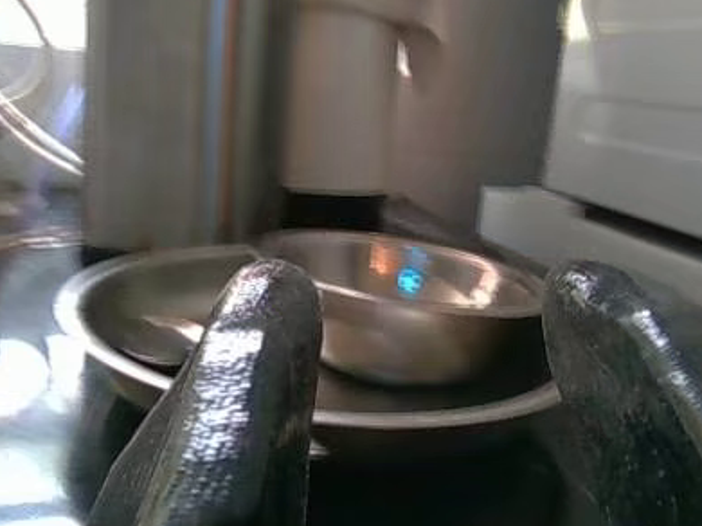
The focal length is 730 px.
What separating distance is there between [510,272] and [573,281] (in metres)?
0.224

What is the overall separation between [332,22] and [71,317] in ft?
1.157

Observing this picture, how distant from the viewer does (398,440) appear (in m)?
0.197

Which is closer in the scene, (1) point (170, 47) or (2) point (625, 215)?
(1) point (170, 47)

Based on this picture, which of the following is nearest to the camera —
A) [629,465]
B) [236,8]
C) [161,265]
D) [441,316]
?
[629,465]

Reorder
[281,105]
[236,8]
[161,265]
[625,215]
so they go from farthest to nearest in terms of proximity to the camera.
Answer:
[625,215]
[281,105]
[236,8]
[161,265]

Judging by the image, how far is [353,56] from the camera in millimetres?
542

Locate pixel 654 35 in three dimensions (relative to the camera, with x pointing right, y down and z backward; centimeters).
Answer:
(21.1, -15.9, -49.0)

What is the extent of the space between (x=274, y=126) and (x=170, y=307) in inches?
6.44

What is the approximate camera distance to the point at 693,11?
45.6cm

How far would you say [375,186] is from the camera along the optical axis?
1.911ft

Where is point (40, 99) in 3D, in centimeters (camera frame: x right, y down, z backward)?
(-22.3, -11.7, -50.9)

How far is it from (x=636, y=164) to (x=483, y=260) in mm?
238

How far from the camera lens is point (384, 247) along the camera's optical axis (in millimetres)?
342

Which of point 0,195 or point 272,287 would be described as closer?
point 272,287

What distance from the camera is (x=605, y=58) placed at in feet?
1.770

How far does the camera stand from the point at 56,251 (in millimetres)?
443

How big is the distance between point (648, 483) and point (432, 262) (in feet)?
0.859

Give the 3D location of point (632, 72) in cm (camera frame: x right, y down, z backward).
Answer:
(20.3, -13.7, -51.0)

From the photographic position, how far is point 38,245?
0.449 meters

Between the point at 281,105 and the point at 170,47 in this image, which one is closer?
the point at 170,47

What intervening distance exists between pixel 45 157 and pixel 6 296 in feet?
0.728

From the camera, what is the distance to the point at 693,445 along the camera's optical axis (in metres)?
0.063
